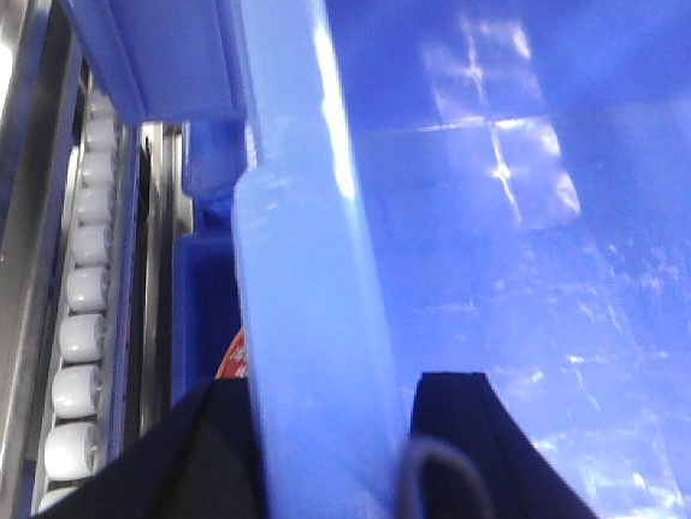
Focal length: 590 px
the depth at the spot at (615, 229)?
29.7 cm
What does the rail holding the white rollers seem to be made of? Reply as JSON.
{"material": "metal"}
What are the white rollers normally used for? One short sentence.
They let bins or boxes roll smoothly along a track.
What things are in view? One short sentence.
Blue plastic bins, a row of white rollers in a metal rail, a blurry light blue object up close, dark gripper parts, and part of something red.
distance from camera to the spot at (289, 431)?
8.7 cm
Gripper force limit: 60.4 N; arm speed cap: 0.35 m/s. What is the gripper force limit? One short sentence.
The gripper force limit is 60.4 N.
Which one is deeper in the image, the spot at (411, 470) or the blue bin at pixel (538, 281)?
The blue bin at pixel (538, 281)
